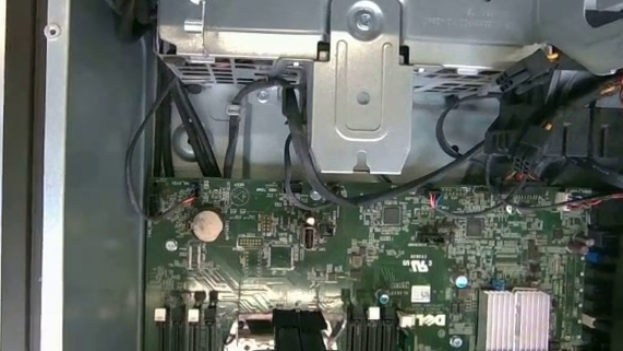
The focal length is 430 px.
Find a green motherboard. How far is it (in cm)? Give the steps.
Location: (381, 261)
Endpoints: (146, 273), (580, 312)
Span in pixels = sqrt((580 - 146)^2 + (312 - 273)^2) = 436 px
Real span ≈ 30.5 cm
Distance = focal length * real span / span in pixels = 430 * 30.5 / 436 = 30.1 cm
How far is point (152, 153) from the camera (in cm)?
29.6
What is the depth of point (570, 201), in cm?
29.1
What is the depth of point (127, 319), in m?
0.249
